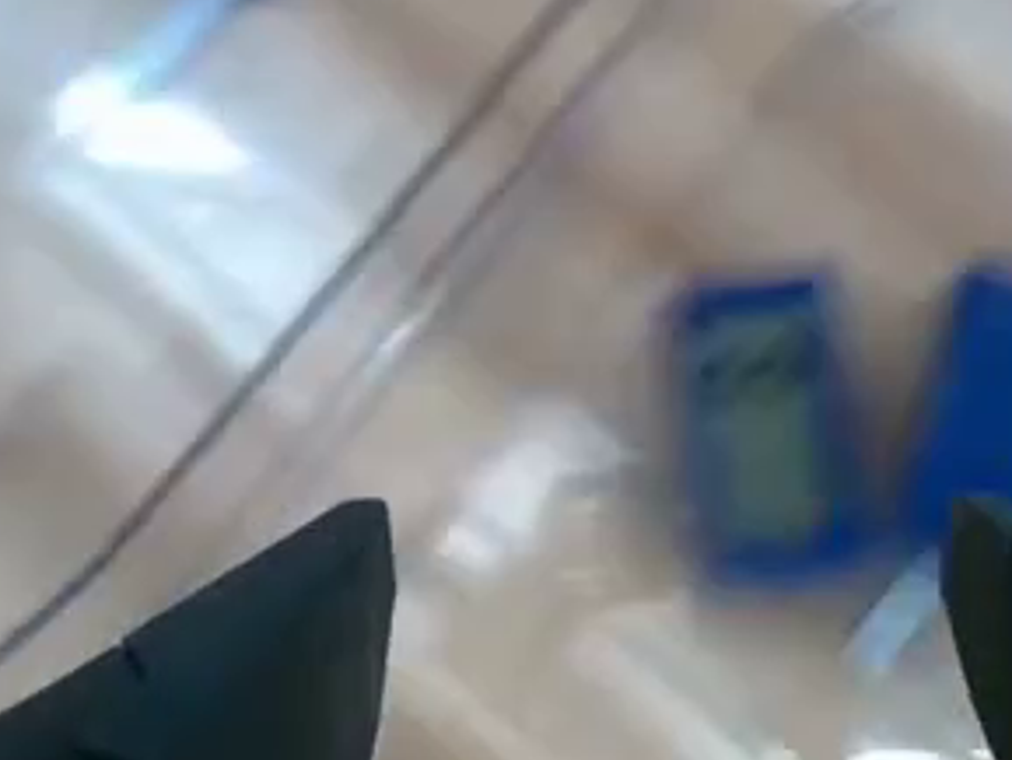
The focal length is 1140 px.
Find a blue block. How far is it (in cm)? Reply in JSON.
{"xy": [775, 471], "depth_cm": 23.2}
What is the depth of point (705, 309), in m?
0.238
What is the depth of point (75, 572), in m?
0.268
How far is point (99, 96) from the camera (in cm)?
27.6
